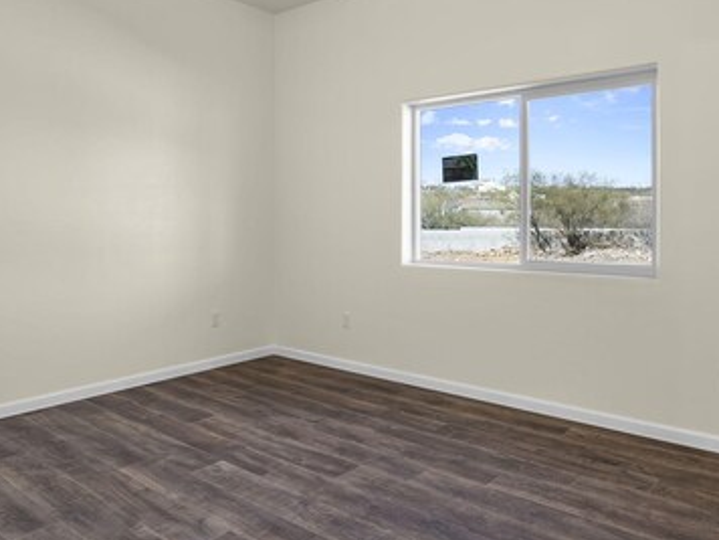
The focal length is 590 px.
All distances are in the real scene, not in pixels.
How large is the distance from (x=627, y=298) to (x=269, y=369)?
280cm

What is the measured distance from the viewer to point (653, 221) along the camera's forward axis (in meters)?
3.25

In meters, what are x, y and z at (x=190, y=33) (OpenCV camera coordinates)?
(-1.29, -1.84, 4.52)

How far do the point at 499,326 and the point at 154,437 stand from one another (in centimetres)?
213

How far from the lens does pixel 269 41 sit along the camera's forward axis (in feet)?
16.7

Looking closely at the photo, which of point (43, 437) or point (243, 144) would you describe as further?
point (243, 144)

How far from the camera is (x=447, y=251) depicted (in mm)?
4329

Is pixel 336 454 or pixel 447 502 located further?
pixel 336 454

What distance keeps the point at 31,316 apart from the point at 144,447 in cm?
128

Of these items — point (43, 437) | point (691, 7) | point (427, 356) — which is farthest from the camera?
point (427, 356)

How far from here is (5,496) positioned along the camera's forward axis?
2.78m

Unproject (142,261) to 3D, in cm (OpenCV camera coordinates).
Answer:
(-155, -8, 442)

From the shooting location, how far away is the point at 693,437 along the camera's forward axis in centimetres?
304

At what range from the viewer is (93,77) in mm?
4038

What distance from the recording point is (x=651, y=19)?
9.85 ft

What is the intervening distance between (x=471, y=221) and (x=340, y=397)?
1.52m

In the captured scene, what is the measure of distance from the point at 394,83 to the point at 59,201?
7.92ft

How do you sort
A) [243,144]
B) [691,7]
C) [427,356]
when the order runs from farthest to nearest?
[243,144] > [427,356] > [691,7]

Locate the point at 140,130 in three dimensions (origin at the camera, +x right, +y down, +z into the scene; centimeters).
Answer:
(-157, -102, 432)

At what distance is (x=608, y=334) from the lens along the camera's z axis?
3307 mm

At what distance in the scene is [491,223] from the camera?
4.06 m

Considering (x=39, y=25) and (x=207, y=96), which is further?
(x=207, y=96)

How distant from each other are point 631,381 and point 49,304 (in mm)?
3581
